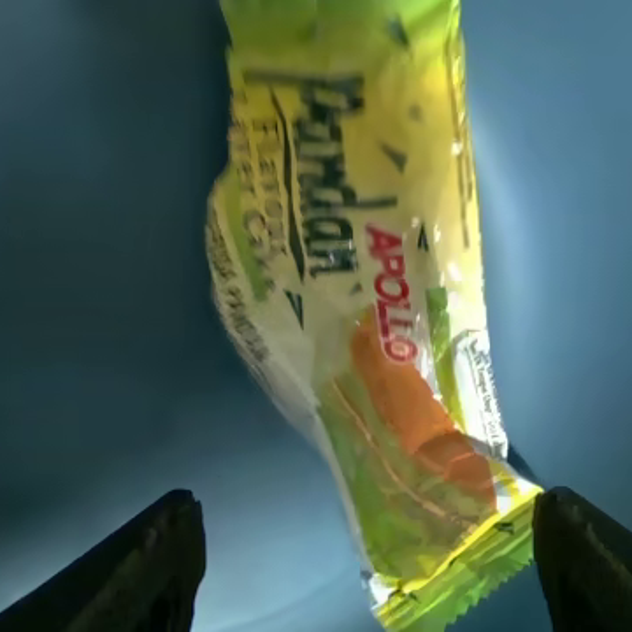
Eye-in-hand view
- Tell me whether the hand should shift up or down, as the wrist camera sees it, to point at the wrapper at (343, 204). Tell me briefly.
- It's up.
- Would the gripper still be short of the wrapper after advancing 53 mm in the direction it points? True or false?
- false
